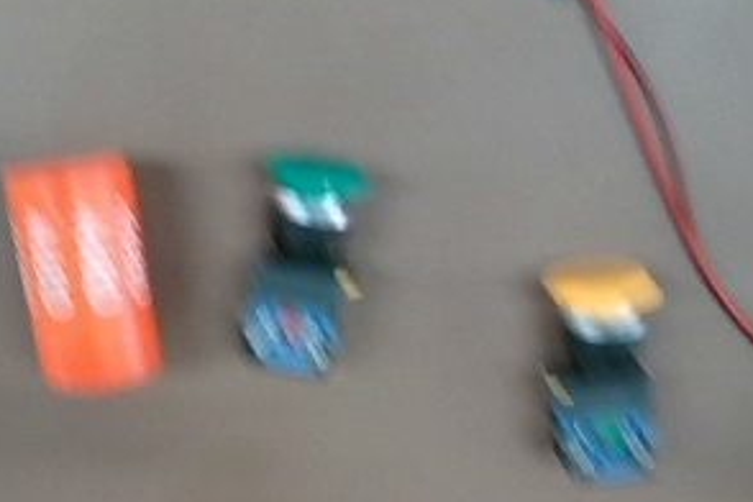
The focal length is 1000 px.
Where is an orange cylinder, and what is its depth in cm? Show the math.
Position in the image: (75, 213)
Edges: (65, 161), (101, 391)
Span in the image = √((101 − 65)² + (391 − 161)²) = 233 px
True span ≈ 8.4 cm
Depth = focal length × true span / span in the image = 1000 × 8.4 / 233 = 36.1 cm
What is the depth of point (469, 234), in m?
0.387
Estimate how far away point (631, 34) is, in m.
0.359
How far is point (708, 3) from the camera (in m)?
0.354
